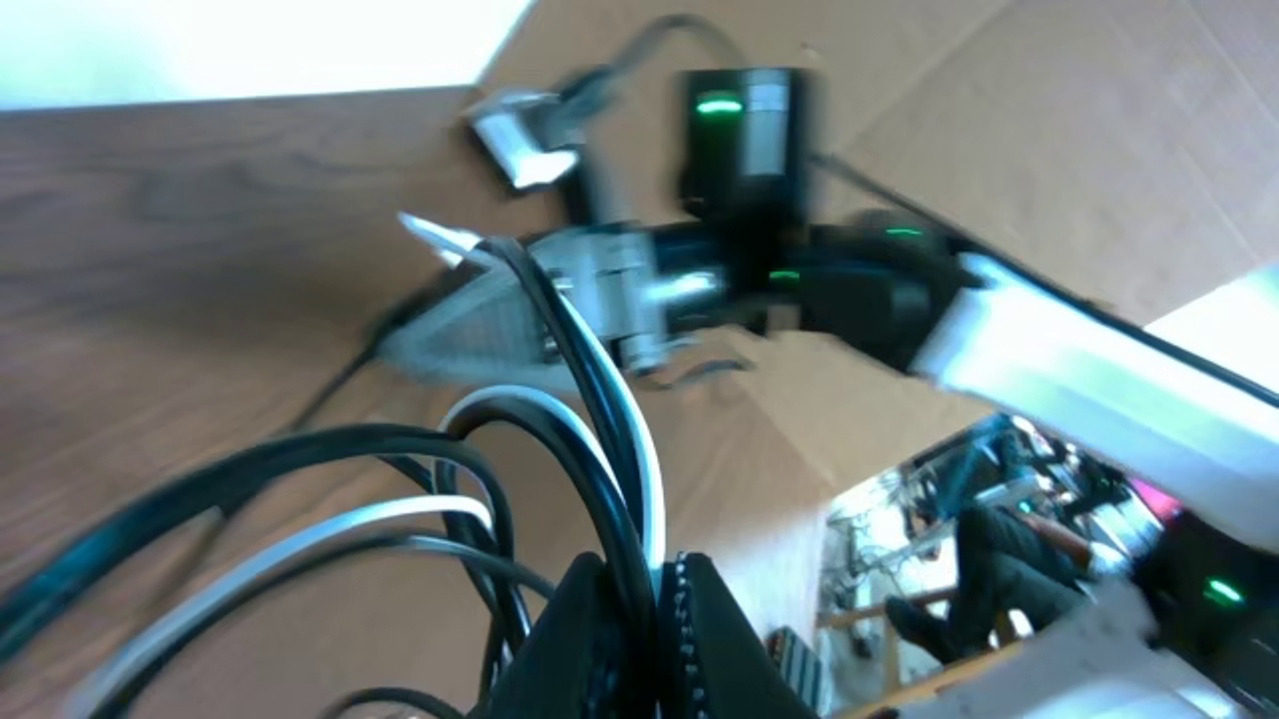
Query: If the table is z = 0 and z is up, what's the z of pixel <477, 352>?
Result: 24.5 centimeters
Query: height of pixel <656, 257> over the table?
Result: 29.1 centimeters
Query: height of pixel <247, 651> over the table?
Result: 0.0 centimeters
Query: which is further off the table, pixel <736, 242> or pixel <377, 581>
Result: Pixel <736, 242>
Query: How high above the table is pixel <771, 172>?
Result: 34.8 centimeters
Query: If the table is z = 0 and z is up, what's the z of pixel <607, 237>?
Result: 29.6 centimeters
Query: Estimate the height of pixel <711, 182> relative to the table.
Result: 32.6 centimeters
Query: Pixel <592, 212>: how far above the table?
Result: 28.7 centimeters
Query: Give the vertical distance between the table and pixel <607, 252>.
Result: 29.4 centimeters
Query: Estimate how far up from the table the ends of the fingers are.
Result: 34.1 centimeters
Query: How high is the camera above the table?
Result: 40.6 centimeters
